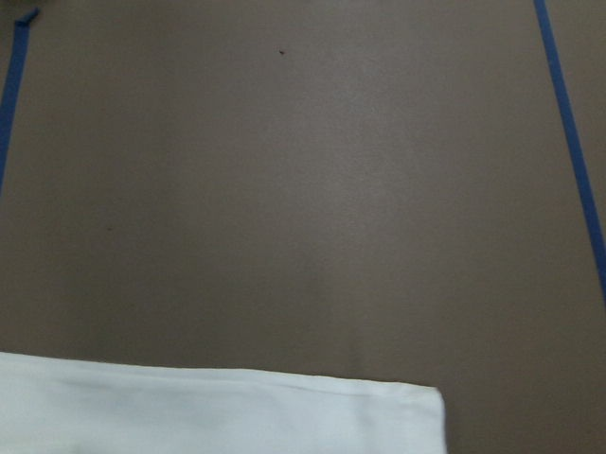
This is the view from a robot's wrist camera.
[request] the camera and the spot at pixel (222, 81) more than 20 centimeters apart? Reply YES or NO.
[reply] YES.
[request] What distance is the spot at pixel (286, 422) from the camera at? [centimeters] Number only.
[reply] 24.6
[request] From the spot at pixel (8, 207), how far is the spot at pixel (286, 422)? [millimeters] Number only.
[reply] 215
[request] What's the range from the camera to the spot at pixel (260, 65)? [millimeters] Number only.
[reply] 322
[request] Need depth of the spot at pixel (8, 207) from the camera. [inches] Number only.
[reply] 10.7
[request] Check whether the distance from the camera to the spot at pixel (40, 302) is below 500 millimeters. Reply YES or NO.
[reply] YES.
